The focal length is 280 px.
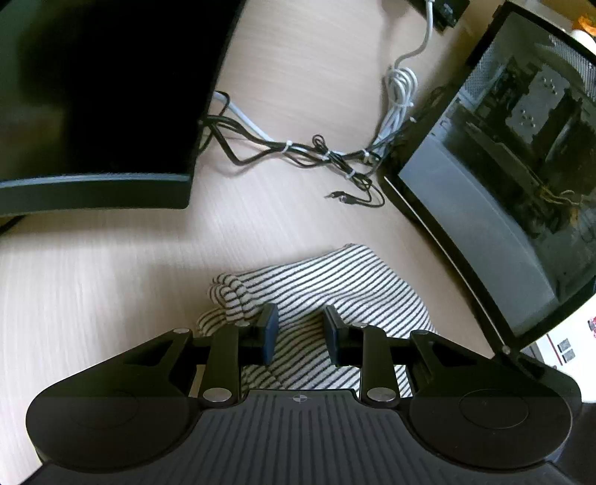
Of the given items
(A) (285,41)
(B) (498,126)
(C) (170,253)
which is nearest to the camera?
(C) (170,253)

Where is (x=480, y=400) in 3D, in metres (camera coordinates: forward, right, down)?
(0.049, 0.044, 0.038)

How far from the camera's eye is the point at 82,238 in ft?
0.543

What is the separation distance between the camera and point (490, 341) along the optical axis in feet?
1.050

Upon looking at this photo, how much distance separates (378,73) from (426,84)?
108mm

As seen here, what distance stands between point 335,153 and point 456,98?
0.690 feet

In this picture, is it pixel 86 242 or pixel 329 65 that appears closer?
pixel 86 242

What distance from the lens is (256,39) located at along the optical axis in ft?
0.786

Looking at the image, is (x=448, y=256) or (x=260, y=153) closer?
(x=260, y=153)

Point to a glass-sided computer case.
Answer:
(502, 186)

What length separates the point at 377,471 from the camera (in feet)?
0.121

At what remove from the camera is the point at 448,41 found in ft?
1.042

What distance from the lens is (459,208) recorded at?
0.354 m

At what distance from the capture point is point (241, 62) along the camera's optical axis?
0.832 feet

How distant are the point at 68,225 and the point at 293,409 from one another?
0.718 feet

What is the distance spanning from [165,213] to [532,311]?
45.2 centimetres

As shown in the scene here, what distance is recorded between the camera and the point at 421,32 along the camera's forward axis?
11.67 inches

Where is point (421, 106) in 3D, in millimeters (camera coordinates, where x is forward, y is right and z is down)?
(396, 206, -237)
